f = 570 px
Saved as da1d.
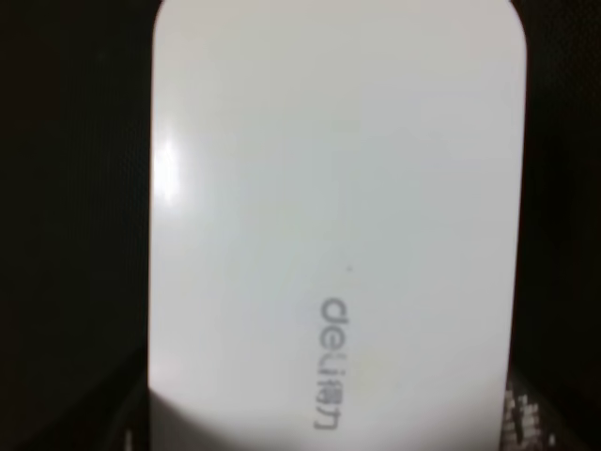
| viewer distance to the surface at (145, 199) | 8 inches |
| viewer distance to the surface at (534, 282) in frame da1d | 8 inches |
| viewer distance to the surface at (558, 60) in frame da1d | 7 inches |
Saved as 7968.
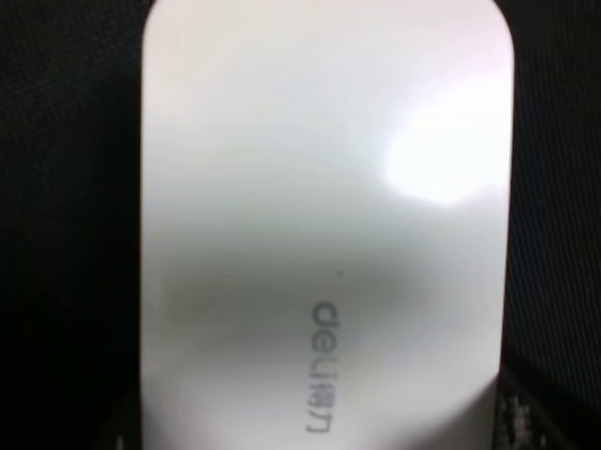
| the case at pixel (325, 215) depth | 4 inches |
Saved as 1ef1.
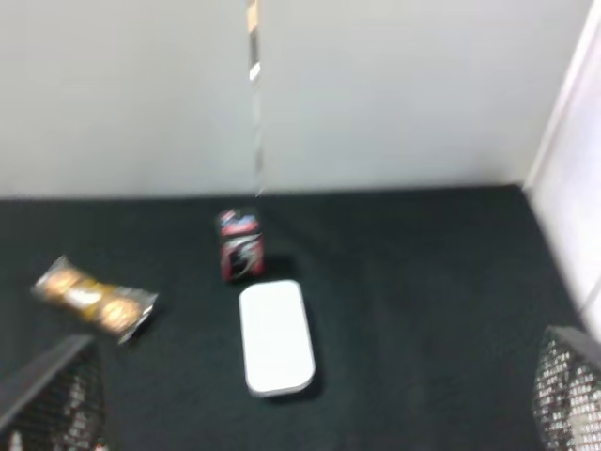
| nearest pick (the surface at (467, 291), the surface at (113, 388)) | the surface at (113, 388) |
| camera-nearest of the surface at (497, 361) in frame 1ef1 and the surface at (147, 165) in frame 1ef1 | the surface at (497, 361) in frame 1ef1 |
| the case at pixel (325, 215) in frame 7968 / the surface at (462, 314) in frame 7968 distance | 1 inch |
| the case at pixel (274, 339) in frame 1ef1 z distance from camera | 23 inches |
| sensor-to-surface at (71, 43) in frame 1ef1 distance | 25 inches |
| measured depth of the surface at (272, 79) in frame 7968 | 3 inches |
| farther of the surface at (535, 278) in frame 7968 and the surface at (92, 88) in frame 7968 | the surface at (535, 278) in frame 7968 |
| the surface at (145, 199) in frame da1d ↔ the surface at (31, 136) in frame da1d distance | 2 inches |
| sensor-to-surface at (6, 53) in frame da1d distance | 8 inches |
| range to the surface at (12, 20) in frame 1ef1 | 25 inches |
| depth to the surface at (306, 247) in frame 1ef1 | 28 inches |
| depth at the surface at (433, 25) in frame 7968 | 3 inches |
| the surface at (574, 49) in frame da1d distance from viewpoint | 7 inches |
